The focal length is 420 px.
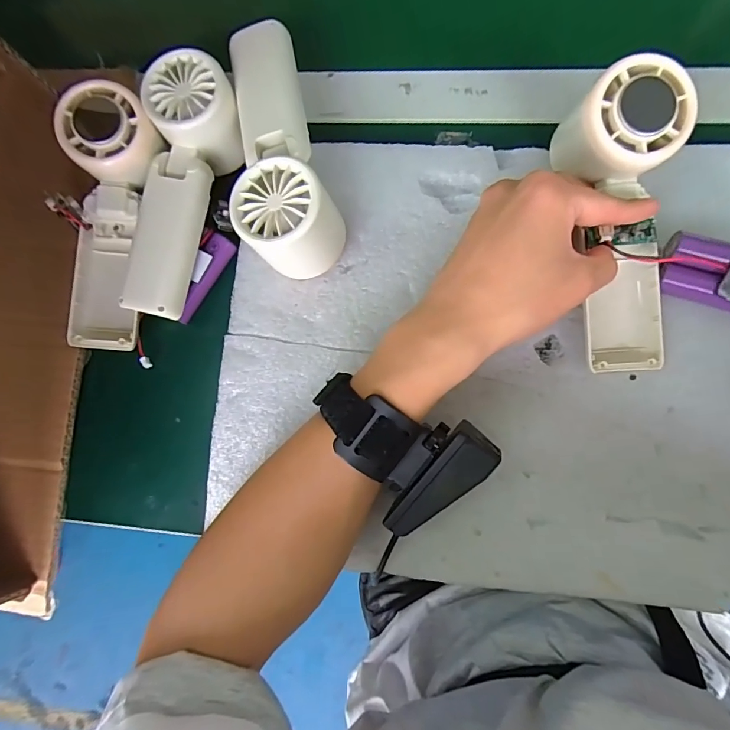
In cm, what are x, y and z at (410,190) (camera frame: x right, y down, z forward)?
(3.1, -11.8, 28.3)

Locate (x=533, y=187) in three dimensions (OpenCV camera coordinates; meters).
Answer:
(0.079, -0.083, 0.196)

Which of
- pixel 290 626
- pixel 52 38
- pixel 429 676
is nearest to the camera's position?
pixel 290 626

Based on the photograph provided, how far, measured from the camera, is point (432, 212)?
0.283 meters

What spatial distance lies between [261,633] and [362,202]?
26.1 centimetres

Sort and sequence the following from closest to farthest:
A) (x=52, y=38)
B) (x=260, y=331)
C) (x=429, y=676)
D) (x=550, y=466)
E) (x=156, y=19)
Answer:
1. (x=550, y=466)
2. (x=260, y=331)
3. (x=429, y=676)
4. (x=52, y=38)
5. (x=156, y=19)

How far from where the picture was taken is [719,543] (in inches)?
9.35

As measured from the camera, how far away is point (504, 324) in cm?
19.8

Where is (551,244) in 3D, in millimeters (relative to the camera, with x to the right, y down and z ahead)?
(88, -57, 198)

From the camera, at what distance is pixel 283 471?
0.223 m

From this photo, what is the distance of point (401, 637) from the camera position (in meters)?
0.392

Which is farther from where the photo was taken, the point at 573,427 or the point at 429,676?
the point at 429,676

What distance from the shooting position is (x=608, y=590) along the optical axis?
235 mm

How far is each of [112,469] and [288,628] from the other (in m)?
0.164

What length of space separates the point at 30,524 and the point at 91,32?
46.4 centimetres

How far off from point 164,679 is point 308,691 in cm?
91.3

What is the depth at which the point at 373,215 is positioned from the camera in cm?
28.3

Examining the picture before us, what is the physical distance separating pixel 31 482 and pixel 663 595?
397 millimetres

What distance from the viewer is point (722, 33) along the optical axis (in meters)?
0.592

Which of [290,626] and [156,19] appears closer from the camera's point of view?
[290,626]

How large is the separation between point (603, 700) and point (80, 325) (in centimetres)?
38.5

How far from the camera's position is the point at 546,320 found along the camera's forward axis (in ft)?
0.664

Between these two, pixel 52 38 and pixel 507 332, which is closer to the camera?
pixel 507 332
